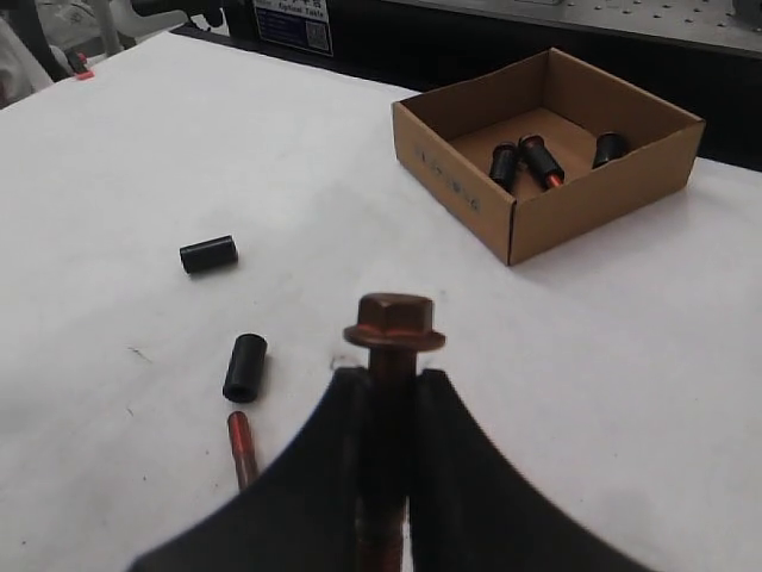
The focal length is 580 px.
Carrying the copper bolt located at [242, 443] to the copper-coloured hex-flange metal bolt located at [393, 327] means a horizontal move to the right in the frame.
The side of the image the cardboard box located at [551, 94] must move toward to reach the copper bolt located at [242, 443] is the left.
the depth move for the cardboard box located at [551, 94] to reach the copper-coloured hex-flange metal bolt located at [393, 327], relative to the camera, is closer
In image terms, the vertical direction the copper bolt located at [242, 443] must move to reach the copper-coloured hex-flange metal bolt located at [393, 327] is up.
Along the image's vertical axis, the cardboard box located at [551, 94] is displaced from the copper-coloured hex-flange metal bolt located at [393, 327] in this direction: up.
